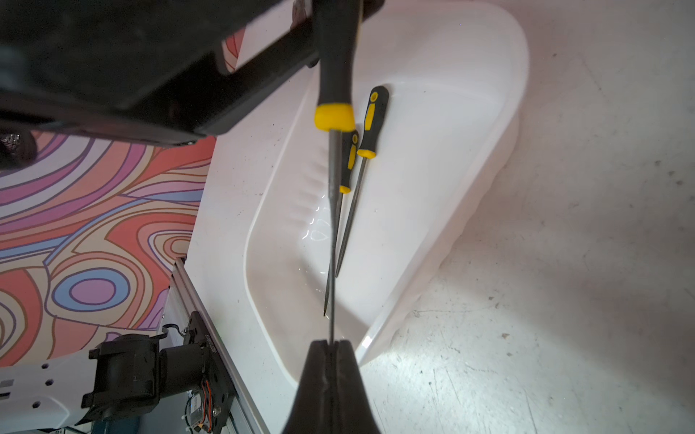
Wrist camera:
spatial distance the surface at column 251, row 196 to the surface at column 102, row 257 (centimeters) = 39
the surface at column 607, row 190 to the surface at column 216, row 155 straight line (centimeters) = 60
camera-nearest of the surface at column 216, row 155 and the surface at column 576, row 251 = surface at column 576, row 251
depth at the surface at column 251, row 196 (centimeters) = 40
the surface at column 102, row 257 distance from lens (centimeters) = 51
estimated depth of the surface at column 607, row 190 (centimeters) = 13
